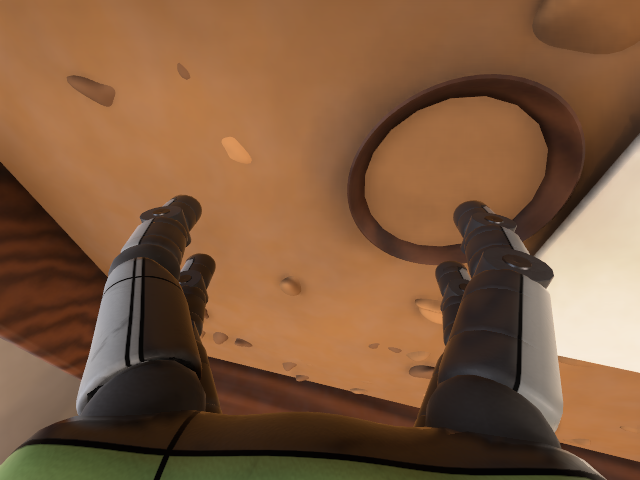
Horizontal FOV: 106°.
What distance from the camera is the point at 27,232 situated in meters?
0.314

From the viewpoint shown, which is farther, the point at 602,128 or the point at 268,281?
the point at 268,281

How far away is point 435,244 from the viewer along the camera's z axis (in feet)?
0.593

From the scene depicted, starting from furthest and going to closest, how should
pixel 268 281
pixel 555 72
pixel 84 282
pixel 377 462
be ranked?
pixel 84 282
pixel 268 281
pixel 555 72
pixel 377 462

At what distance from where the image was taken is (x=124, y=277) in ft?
0.207

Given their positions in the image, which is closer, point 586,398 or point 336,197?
point 336,197

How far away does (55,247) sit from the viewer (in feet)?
1.132

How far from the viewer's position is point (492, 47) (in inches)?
4.66

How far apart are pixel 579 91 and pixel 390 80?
0.094 metres

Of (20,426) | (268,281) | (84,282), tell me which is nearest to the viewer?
(268,281)

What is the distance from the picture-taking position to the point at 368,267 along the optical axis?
0.239 m

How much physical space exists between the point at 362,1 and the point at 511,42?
0.245ft

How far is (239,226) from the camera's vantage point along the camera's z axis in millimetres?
241

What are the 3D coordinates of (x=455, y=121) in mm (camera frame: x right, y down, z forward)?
(71, -62, 127)

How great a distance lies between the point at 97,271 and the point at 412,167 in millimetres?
512

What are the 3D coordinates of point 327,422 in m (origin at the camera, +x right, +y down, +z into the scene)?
(0.001, 0.026, 0.035)

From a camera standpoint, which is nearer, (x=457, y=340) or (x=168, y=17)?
(x=457, y=340)

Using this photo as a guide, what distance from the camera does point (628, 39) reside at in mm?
106

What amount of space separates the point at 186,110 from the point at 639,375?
50.2 centimetres

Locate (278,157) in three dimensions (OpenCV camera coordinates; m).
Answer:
(-0.031, -0.062, 0.182)

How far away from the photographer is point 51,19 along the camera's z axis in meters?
0.154

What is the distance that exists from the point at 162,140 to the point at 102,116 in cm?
5.0

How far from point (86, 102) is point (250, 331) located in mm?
341
